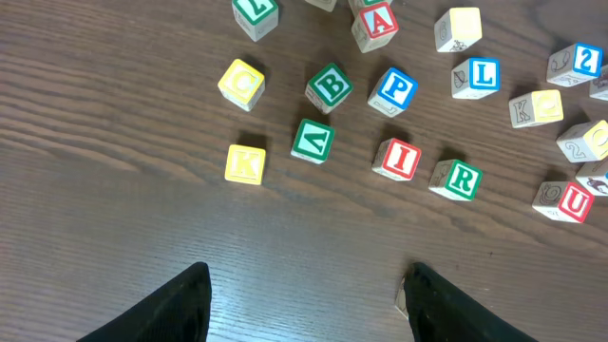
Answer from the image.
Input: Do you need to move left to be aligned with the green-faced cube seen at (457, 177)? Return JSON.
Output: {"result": false}
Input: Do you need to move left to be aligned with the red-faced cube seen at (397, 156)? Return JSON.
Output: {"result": false}
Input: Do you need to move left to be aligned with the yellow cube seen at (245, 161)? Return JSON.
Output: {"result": true}
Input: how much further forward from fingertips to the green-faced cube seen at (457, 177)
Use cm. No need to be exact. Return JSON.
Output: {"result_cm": 18}
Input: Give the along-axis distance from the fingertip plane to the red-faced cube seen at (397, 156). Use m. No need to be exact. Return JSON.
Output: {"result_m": 0.18}
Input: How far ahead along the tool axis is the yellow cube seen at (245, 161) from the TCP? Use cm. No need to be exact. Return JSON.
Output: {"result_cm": 16}
